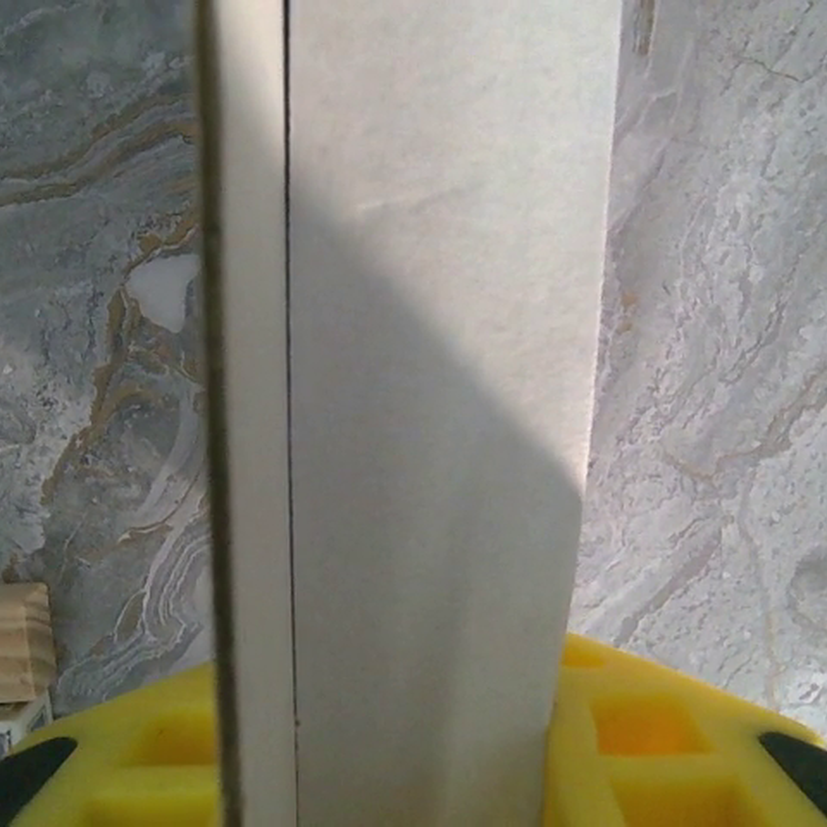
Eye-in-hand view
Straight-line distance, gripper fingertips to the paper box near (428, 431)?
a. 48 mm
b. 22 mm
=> a
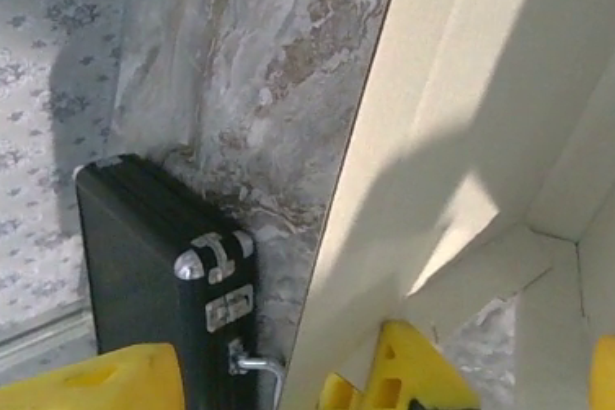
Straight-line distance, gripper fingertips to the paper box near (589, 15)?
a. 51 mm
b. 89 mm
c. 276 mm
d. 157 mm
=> d
